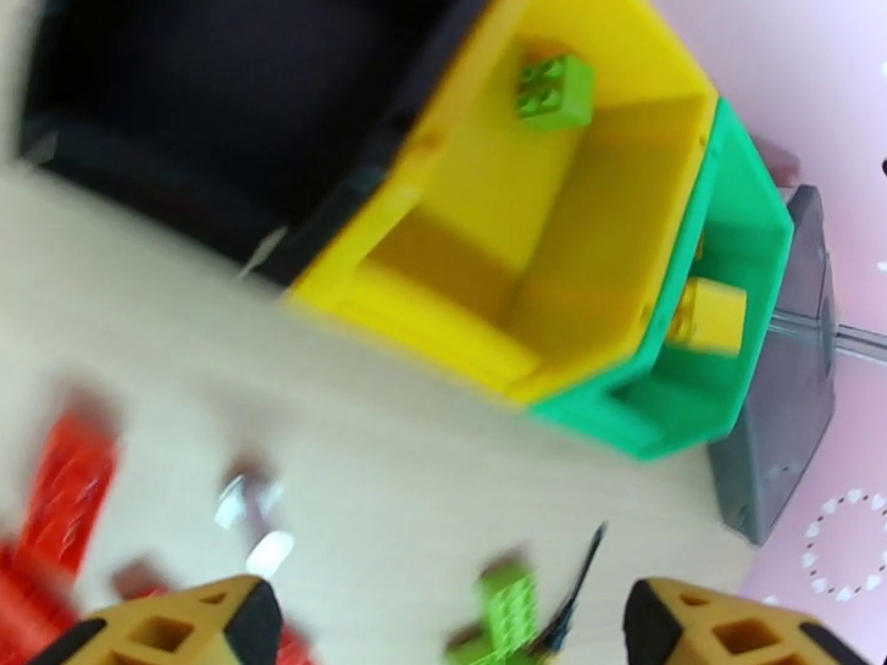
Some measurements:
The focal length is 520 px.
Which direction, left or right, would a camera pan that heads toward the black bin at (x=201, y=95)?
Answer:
left
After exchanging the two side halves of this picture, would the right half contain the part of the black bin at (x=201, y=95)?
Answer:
yes
